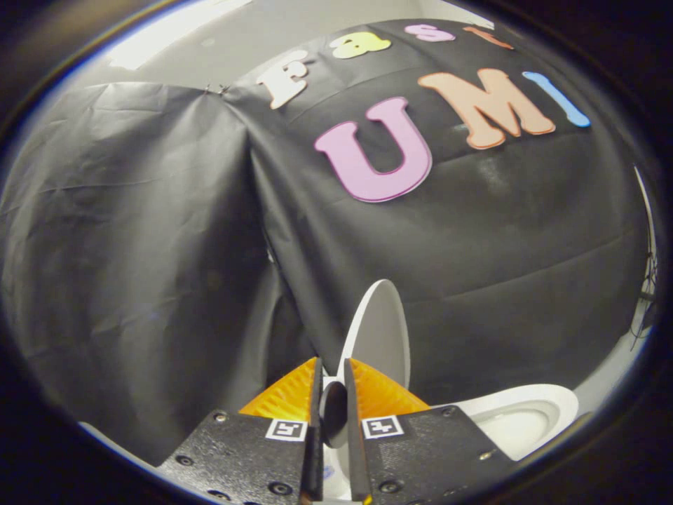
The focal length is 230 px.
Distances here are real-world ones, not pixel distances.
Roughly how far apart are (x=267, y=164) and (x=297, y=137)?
0.15 metres

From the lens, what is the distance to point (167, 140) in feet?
1.97

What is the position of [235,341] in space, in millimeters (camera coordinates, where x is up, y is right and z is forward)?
(-259, -258, 491)

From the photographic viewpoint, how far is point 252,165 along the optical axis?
714 millimetres

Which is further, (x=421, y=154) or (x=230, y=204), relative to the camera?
(x=230, y=204)

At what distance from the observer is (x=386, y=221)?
0.55 meters

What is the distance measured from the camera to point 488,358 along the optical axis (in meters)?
0.44

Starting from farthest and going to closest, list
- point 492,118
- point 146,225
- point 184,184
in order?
point 184,184
point 146,225
point 492,118

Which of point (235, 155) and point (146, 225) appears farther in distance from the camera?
point (235, 155)

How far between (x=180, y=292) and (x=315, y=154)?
1.905 ft

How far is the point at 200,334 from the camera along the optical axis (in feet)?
1.43

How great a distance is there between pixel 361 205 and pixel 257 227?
0.33 m

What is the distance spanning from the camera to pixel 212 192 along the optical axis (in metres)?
0.59

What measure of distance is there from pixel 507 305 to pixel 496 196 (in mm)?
301

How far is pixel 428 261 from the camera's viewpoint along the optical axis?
1.665 ft

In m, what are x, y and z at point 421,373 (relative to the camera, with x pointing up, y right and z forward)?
(-0.408, 0.252, 0.540)

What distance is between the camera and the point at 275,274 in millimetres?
642

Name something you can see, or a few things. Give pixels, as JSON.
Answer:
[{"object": "white toilet bowl", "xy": [524, 417]}, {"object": "toilet lid", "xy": [376, 334]}]
